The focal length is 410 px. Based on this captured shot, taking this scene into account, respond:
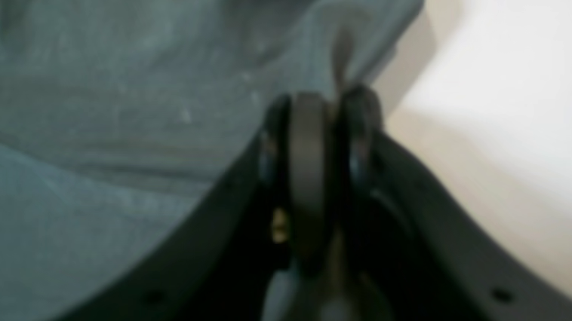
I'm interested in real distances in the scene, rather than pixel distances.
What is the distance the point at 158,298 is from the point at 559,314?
0.05 metres

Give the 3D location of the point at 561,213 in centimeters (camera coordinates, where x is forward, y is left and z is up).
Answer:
(11.7, -8.3, -1.6)

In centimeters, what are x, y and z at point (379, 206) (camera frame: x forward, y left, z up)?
(8.4, -2.0, -0.9)

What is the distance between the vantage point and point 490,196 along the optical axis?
12.2 cm

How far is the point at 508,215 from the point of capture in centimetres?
12.0

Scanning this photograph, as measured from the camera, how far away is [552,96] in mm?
118

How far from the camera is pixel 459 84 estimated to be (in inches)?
4.94

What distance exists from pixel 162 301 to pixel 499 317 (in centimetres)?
4.5

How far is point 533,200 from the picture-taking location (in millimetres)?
119

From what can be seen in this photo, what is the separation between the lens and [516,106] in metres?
0.12

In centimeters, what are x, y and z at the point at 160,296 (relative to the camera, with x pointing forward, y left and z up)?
(6.0, 1.7, -1.9)

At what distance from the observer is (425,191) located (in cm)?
7.9

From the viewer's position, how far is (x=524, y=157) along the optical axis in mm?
120

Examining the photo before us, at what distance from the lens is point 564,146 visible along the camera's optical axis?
0.383 ft
